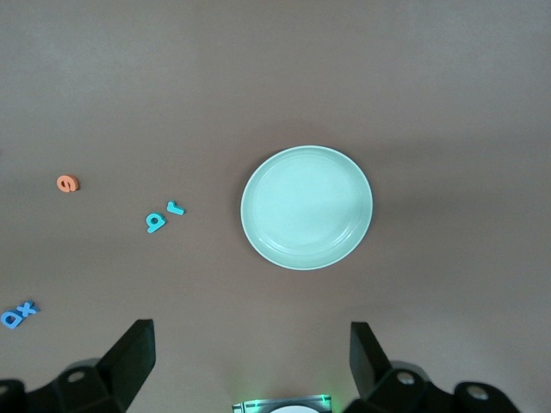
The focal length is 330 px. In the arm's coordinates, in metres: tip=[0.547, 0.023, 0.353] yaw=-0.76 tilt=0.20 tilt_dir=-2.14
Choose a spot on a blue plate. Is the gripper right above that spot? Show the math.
Blue plate: pixel (306, 202)
Where the gripper would land: (258, 178)
Offset right in the picture ≈ 0.073 m
Offset up in the picture ≈ -0.044 m
Picture right, in the arm's axes = (cos(yaw), sin(yaw)) = (cos(-0.76), sin(-0.76)) = (0.725, -0.689)
Picture up, in the arm's axes = (-sin(yaw), cos(yaw)) = (0.689, 0.725)
Move = offset right × picture right + offset up × picture up = 0.073 × (0.725, -0.689) + (-0.044) × (0.689, 0.725) = (0.023, -0.082) m
Goal = tip + move = (0.547, 0.023) + (0.023, -0.082) = (0.570, -0.059) m
Distance to move = √(0.023² + (-0.082)²) = 0.085 m
Lined up (within 0.02 m)? 0.085 ≥ 0.02, so no
